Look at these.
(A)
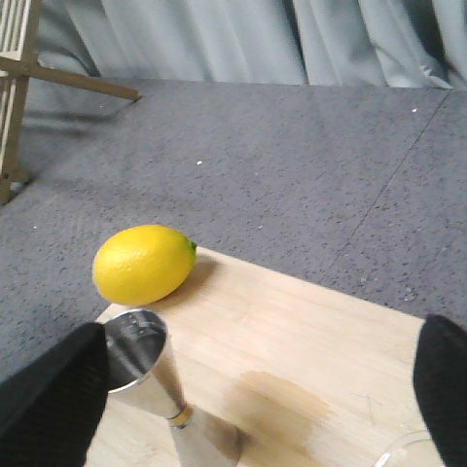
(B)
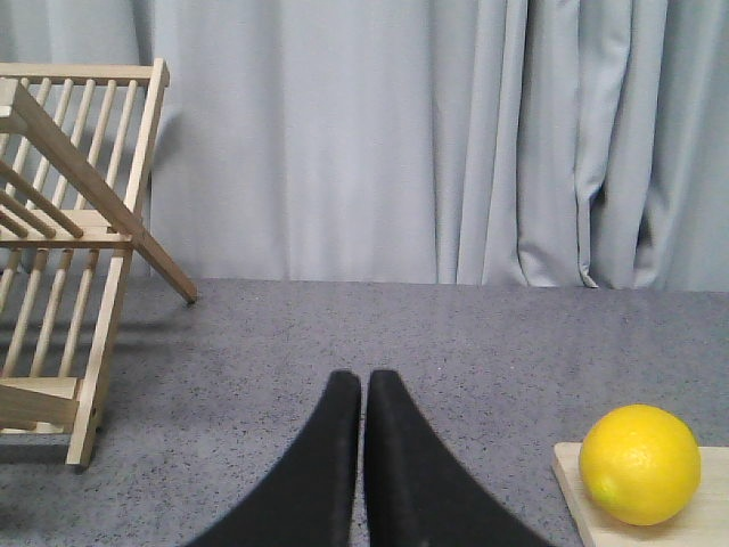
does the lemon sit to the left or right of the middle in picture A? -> left
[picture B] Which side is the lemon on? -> right
